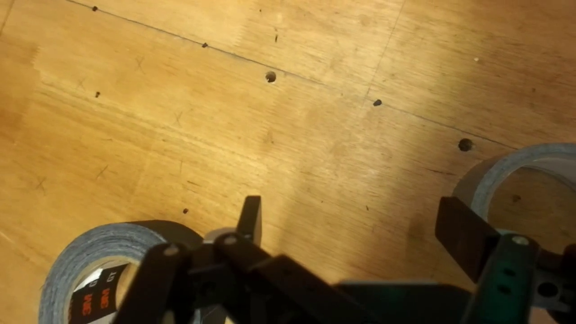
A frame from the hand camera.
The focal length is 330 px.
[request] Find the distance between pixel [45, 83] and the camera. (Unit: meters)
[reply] 0.325 m
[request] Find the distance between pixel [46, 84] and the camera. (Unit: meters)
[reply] 0.324 m
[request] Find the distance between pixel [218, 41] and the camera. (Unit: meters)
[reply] 0.290 m
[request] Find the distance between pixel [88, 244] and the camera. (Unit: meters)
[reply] 0.240 m
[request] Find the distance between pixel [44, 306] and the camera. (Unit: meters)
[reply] 0.242 m
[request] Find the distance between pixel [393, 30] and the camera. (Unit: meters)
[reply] 0.259 m
